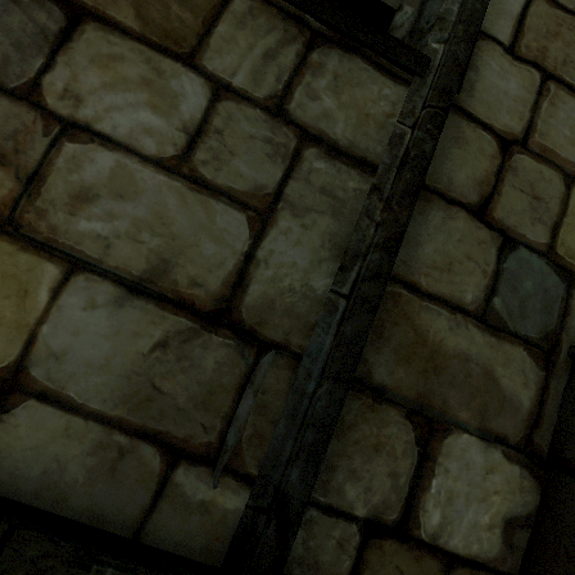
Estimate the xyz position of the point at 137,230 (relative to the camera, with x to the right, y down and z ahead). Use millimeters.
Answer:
(-432, -167, 1185)

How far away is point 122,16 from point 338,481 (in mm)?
1567

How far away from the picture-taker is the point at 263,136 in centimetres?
130

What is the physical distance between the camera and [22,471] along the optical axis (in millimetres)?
1057

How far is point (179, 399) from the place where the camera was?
116 centimetres

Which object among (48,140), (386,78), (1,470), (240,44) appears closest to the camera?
(1,470)

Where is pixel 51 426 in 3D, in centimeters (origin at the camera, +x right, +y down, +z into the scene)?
(-61, 36, 108)

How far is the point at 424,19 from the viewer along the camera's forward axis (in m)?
1.55

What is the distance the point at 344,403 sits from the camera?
126 cm

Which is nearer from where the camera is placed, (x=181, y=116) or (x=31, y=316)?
(x=31, y=316)

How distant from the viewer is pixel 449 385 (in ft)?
4.45

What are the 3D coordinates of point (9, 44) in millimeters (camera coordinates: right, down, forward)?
(-798, -700, 1164)

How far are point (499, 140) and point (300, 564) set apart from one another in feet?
5.15

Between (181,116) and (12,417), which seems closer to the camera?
(12,417)

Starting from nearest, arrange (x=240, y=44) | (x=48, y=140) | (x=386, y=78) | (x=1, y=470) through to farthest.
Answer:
1. (x=1, y=470)
2. (x=48, y=140)
3. (x=240, y=44)
4. (x=386, y=78)

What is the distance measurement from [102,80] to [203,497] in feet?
4.07

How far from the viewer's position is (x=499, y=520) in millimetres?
1335

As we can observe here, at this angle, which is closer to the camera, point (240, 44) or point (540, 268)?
point (240, 44)

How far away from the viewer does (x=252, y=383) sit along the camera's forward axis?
1217 millimetres

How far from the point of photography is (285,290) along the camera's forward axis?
1263mm

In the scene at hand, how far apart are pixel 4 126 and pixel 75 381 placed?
74 centimetres

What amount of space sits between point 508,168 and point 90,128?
4.71 feet

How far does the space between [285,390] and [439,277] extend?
0.64 m
